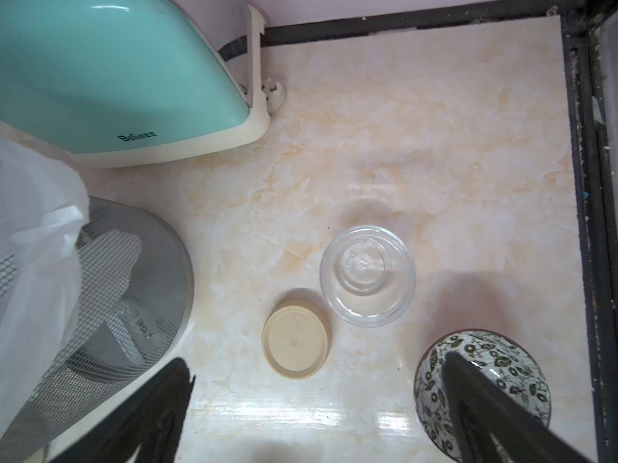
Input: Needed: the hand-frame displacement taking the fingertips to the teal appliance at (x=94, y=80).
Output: left: 18.7 centimeters, up: 9.0 centimeters, forward: 17.9 centimeters
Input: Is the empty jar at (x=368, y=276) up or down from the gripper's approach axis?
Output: down
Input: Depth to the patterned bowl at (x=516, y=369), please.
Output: about 26.3 centimeters
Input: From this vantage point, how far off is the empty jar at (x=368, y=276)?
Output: about 32.1 centimeters
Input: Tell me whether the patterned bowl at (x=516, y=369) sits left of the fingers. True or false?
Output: false
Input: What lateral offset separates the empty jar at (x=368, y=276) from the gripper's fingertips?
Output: right: 6.2 centimeters
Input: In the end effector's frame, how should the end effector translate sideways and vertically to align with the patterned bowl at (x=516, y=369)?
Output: right: 20.2 centimeters, down: 15.3 centimeters
